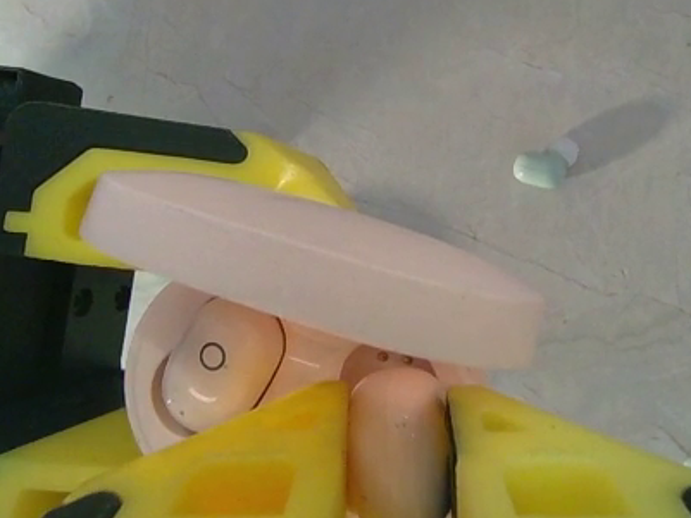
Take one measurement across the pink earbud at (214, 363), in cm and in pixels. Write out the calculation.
Actual size ≈ 1.5 cm
Edge pixels: (180, 344), (264, 391)
Size in the image = √((264 − 180)² + (391 − 344)²) = 96 px
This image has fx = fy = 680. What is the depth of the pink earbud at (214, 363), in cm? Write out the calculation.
Distance = focal length × actual size ÷ size in the image = 680 × 1.5 ÷ 96 = 10.6 cm
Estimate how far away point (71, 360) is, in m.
0.156
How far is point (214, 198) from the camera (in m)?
0.081
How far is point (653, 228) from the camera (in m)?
0.273
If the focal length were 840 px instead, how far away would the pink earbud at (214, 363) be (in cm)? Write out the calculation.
Distance = focal length × actual size ÷ size in the image = 840 × 1.5 ÷ 96 = 13.1 cm
